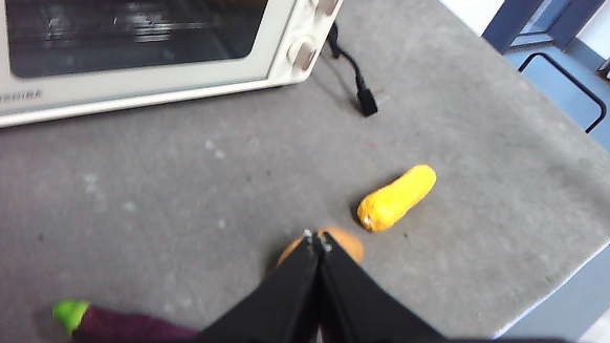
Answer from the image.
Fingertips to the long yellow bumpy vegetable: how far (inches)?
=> 15.0in
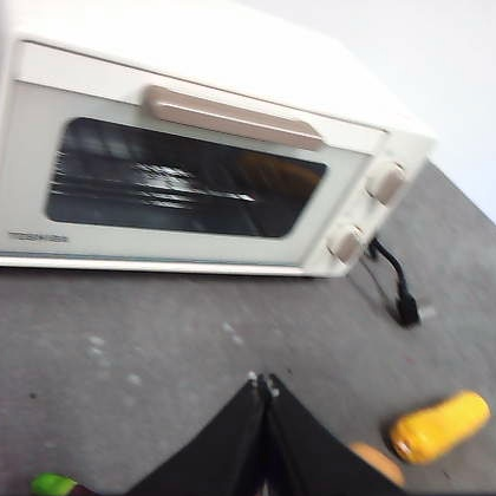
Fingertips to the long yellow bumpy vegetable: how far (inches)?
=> 14.5in
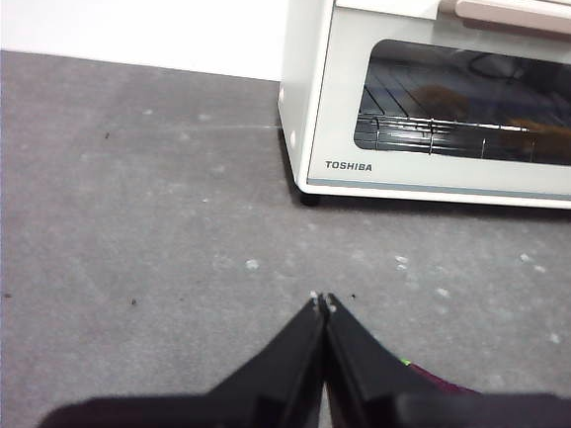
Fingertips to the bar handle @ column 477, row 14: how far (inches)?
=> 10.5in
